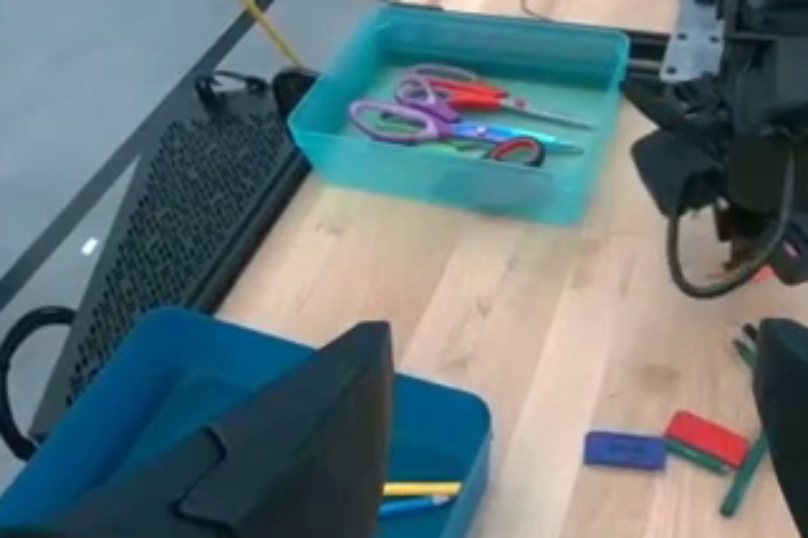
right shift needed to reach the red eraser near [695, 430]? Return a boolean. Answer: True
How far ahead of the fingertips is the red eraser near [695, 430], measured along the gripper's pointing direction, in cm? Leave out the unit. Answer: 34.8
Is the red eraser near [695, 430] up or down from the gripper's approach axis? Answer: down
